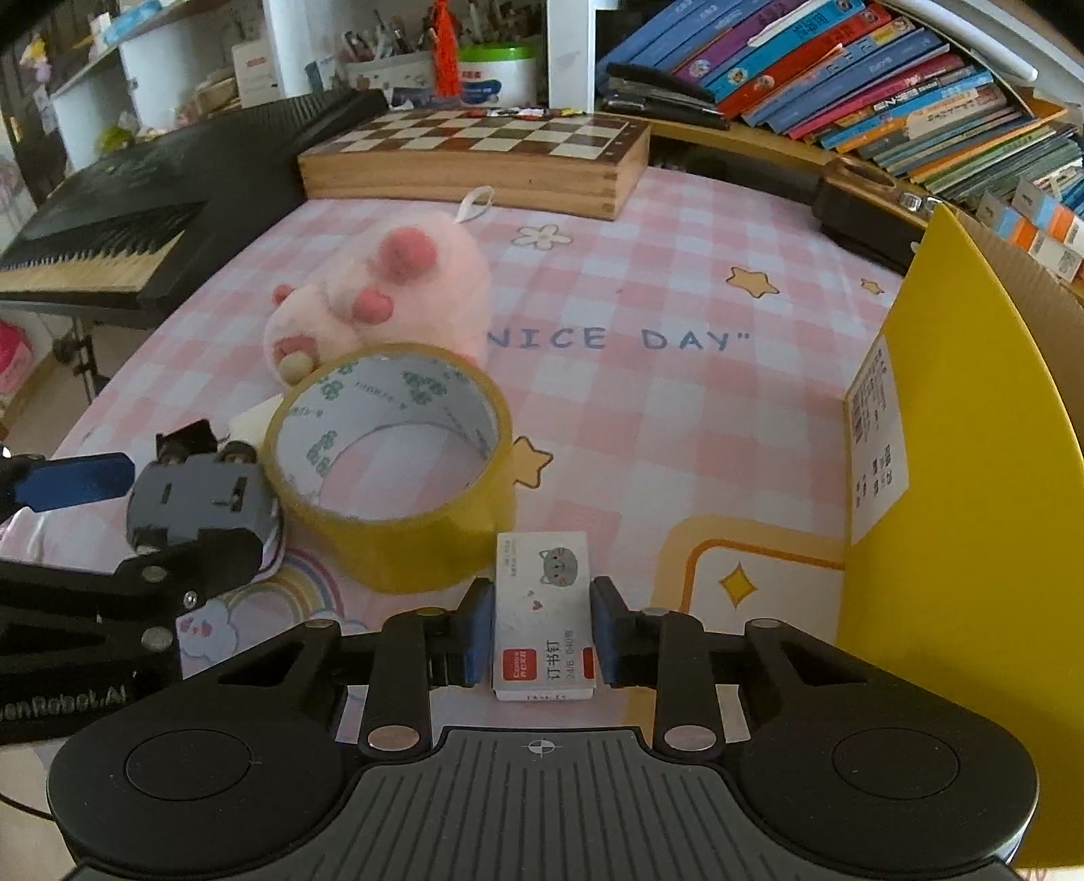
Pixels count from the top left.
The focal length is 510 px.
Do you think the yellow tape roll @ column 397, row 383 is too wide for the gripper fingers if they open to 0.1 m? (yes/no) No.
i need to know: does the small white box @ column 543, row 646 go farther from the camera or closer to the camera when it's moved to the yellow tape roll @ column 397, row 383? Farther.
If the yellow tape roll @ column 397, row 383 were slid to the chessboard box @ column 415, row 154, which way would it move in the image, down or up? Up.
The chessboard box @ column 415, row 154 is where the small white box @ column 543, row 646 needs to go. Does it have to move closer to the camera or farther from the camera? Farther.
